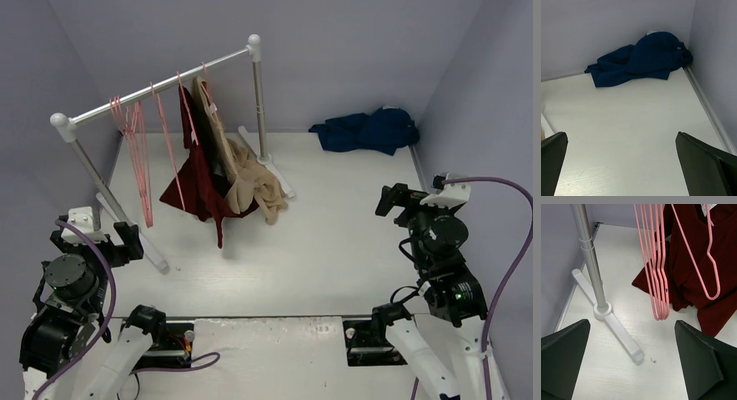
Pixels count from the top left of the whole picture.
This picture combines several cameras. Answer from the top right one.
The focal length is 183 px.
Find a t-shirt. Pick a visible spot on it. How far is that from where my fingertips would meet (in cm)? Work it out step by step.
Where the fingertips would meet: at (620, 136), depth ≈ 14.9 cm
T-shirt: at (640, 57), depth ≈ 64.0 cm
Forward = object depth - fingertip depth = 64.0 - 14.9 = 49.1 cm
Right of the fingertips ≈ 7.1 cm
Down from the fingertips ≈ -20.6 cm
Straight-line distance = √(forward² + right² + down²) = √(49.1² + 7.1² + (-20.6)²) = 53.7 cm
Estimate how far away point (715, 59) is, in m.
0.54
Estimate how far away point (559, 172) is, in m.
0.13
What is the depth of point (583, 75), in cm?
73.1
